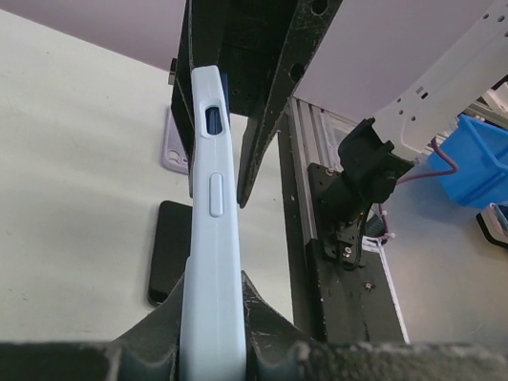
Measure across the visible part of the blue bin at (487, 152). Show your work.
Actual size ≈ 17.2 cm
Opposite edges: (480, 121), (480, 207)
Size in pixels = 207 - 121 = 86 px
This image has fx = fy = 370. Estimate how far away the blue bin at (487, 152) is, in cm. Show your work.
Depth = focal length × actual size / size in pixels = 370 × 17.2 / 86 = 74.0 cm
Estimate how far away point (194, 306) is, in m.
0.084
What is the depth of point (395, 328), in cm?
47.9
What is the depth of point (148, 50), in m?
0.701
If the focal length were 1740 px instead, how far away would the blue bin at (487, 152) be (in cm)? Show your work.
Depth = focal length × actual size / size in pixels = 1740 × 17.2 / 86 = 348.0 cm
